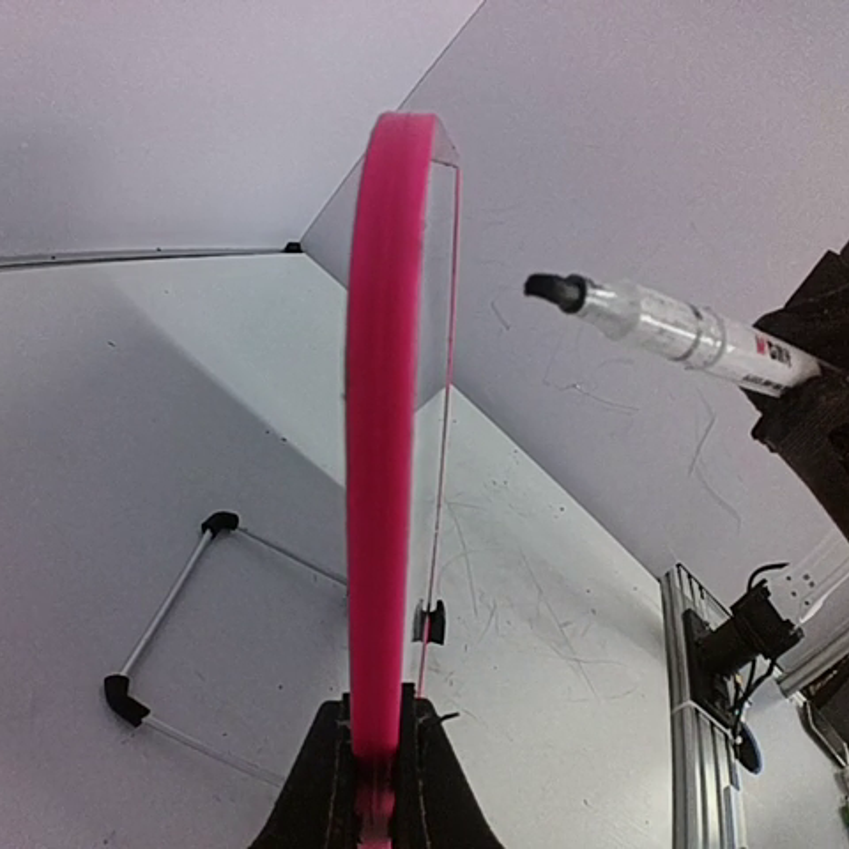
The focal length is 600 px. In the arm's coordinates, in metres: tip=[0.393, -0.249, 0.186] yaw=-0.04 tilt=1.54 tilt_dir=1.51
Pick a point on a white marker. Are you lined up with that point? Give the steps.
White marker: at (720, 345)
Going straight down, the gripper lands: below the image
Offset right in the image: about 0.004 m
Offset up in the image: about 0.014 m
Image right, in the arm's axes = (cos(yaw), sin(yaw)) = (cos(-0.04), sin(-0.04)) = (0.999, -0.040)
Image up, in the arm's axes = (-sin(yaw), cos(yaw)) = (0.040, 0.999)
Move = offset right * image right + offset up * image up = 0.004 * (0.999, -0.040) + 0.014 * (0.040, 0.999) = (0.005, 0.014) m
Goal = tip + move = (0.393, -0.249) + (0.005, 0.014) = (0.398, -0.235) m
Length of the move = sqrt(0.005^2 + 0.014^2) = 0.015 m
Lined up (within 0.02 m)? 0.015 < 0.02, so yes
